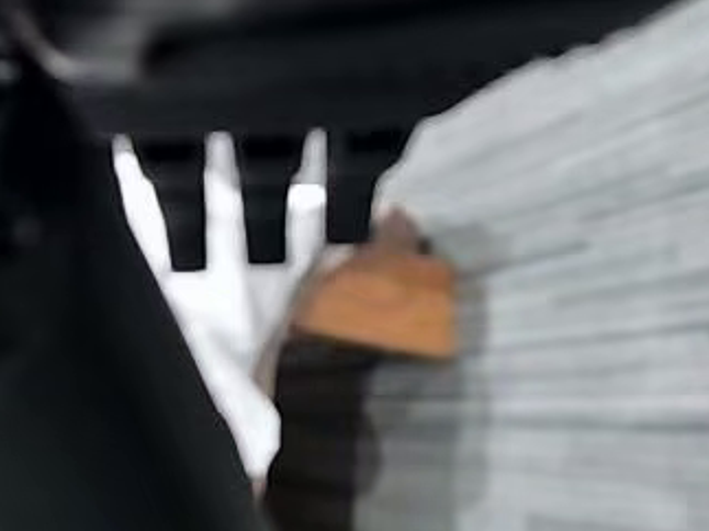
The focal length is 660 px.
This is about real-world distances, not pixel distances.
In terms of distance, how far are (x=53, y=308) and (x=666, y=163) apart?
0.912 meters

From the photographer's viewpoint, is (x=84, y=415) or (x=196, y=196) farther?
(x=196, y=196)

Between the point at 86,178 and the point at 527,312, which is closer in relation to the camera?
the point at 86,178

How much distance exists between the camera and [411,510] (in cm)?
108.2

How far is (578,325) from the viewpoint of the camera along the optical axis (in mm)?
927

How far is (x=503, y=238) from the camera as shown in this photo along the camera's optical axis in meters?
1.042

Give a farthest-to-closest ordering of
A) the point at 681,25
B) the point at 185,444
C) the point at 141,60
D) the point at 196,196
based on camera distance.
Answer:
the point at 681,25 > the point at 196,196 > the point at 185,444 > the point at 141,60

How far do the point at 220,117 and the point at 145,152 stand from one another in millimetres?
25

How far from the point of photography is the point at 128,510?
0.255 feet

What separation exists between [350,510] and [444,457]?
0.809ft

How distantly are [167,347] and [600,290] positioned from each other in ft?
2.935

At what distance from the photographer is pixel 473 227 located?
1.091 metres

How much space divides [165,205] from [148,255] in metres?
0.037

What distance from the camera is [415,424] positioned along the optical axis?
1.108 m

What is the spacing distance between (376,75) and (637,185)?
0.907m

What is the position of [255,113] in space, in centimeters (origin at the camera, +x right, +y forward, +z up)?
(-1.1, 7.4, 1.8)

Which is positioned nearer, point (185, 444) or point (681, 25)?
point (185, 444)

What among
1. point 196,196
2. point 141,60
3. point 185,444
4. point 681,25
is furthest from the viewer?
point 681,25

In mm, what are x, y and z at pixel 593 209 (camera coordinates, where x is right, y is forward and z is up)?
(315, 939, 77)

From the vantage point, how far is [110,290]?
7.4 cm

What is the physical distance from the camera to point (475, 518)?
0.991 m

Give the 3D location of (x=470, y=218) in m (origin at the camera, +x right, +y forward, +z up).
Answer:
(0.183, 1.099, 0.077)

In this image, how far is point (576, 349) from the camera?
0.924 meters
